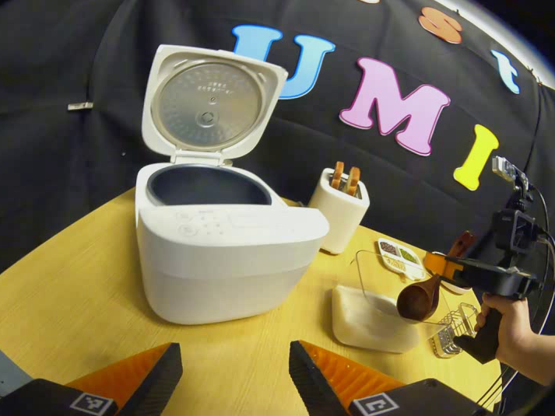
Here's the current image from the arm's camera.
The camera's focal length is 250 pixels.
Along the viewing axis, the dark inner pot at x=209, y=187 lies beyond the rice cooker at x=219, y=261 by 9 inches.
From the camera's viewpoint, the closer of pixel x=348, y=89 and pixel x=202, y=301 is pixel x=202, y=301.
Of the table at x=232, y=393 and pixel x=243, y=311, the camera is farther from pixel x=243, y=311.
The 3D distance between the dark inner pot at x=209, y=187 and the rice cooker at x=219, y=261 comes to 11 inches.
Pixel x=318, y=261 sits 22 inches from the camera.
Given pixel x=288, y=110 and pixel x=379, y=274, the farther one from the lens is pixel x=288, y=110.
From the viewpoint of this photo, pixel x=131, y=205 is 21 inches away.
Measured in 3D, the distance from pixel x=379, y=274 to the table at x=232, y=393 is 19 inches.
